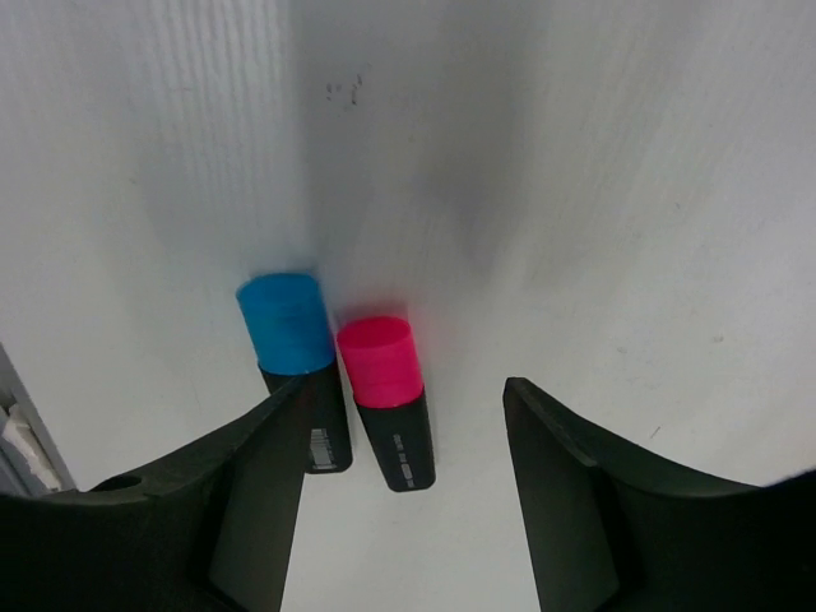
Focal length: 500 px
Input: How far forward must the end effector still travel before its fingertips come level with the pink-capped marker near (378, 349), in metres?
Output: 0.020
Input: In this wrist-cam shot, is the blue-capped marker near (282, 305) on the left or the right side of the fingers?
Output: left
Input: How far across, left or right, is the pink-capped marker near (378, 349) from the jaws, in metres? Positive means right.
Output: -0.010
